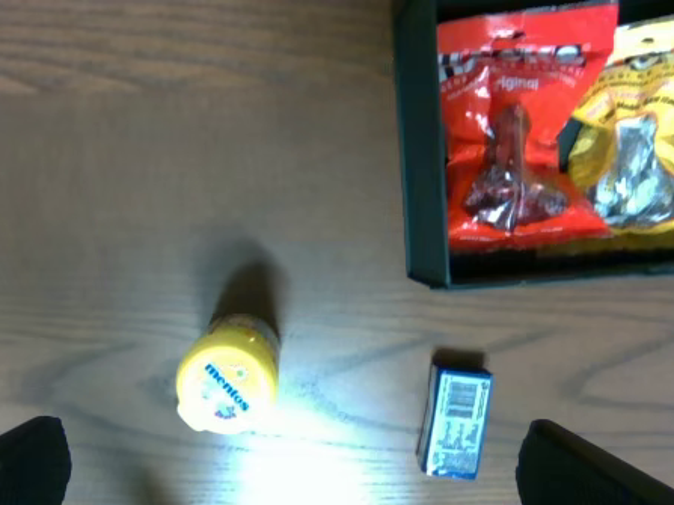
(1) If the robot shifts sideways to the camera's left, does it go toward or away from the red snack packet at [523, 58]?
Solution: away from
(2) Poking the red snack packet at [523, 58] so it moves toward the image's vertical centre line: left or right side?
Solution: right
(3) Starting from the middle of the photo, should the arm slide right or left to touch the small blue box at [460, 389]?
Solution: right
